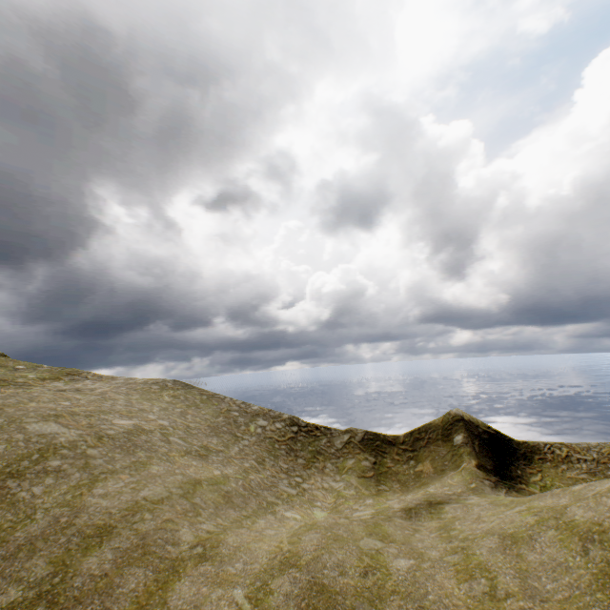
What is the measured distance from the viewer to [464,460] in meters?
24.1

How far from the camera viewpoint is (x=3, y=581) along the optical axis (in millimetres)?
8695

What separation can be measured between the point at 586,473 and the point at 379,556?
23.1 m

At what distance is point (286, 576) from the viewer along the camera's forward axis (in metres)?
9.26

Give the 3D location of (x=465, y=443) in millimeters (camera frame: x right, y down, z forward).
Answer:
(13329, 11509, 25312)

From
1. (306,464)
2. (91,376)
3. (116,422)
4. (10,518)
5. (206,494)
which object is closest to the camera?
(10,518)

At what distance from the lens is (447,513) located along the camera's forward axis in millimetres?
15352

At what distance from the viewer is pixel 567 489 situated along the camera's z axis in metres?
12.2

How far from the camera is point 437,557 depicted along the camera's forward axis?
10.7 metres

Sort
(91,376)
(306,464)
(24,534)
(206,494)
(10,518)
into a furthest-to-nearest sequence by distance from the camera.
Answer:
(91,376) → (306,464) → (206,494) → (10,518) → (24,534)

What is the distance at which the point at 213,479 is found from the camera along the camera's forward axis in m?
17.4

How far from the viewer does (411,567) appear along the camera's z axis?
32.8 ft

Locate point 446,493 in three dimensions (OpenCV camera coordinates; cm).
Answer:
(897, 1193, 1933)

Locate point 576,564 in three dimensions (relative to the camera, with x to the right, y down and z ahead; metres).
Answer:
(7.24, 6.93, 8.14)

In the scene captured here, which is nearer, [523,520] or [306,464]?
[523,520]

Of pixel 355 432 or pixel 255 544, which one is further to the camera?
pixel 355 432

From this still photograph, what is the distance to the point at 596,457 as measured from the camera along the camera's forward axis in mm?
24516

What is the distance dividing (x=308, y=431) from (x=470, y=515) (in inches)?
725

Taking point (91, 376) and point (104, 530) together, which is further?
point (91, 376)

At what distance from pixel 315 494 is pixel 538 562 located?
15999 millimetres

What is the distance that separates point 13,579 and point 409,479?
79.9 feet

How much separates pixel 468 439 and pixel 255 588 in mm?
22772

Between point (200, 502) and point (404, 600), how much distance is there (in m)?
9.55
